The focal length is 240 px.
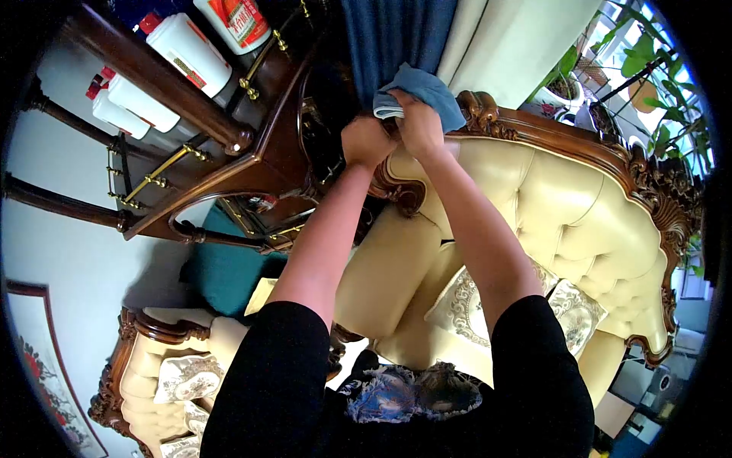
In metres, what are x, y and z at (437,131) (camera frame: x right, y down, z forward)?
(0.128, -0.161, 0.360)

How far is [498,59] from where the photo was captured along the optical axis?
31.9 cm

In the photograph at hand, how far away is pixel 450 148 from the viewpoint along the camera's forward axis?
1.720ft

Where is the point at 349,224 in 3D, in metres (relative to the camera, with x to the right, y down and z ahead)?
(-0.019, -0.004, 0.342)

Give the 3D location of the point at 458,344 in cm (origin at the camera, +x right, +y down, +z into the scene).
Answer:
(35.6, 43.5, 73.6)

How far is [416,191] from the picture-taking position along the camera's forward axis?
2.118 ft

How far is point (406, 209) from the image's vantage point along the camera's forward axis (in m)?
0.73

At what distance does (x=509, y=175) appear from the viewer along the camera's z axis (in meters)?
0.54

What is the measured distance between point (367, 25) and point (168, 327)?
3.710 ft

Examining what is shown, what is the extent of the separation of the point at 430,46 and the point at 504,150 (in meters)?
0.35

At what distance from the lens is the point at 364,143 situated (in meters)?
0.41

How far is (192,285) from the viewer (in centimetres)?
89.9

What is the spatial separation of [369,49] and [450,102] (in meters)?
0.19

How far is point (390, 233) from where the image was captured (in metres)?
0.74

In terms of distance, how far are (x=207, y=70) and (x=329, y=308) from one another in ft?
1.22

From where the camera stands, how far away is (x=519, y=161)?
52.3cm

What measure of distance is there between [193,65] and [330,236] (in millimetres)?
318
